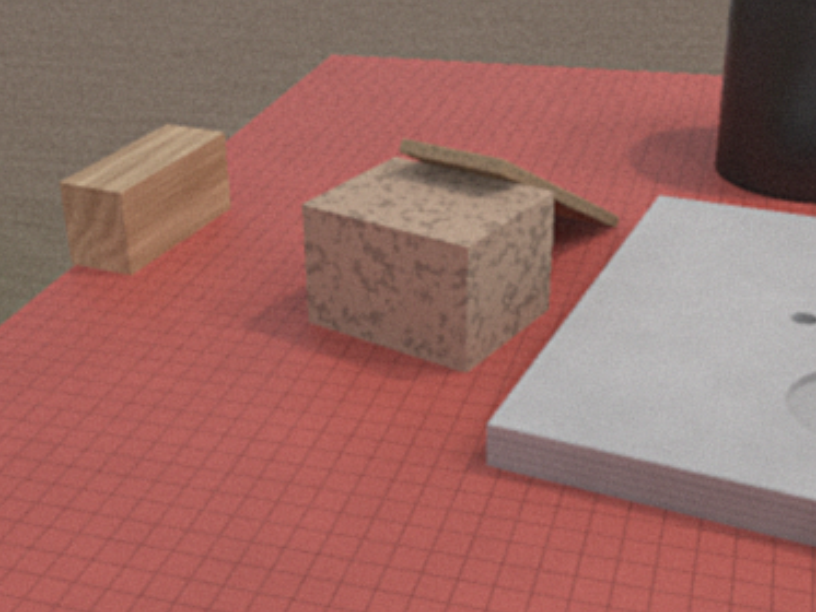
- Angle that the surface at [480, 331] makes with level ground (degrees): 90 deg
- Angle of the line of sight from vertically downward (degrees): 63 deg
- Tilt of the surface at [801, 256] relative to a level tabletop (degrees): 0 deg
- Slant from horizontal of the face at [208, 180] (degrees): 90 deg
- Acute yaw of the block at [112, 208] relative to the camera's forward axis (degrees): 25 deg
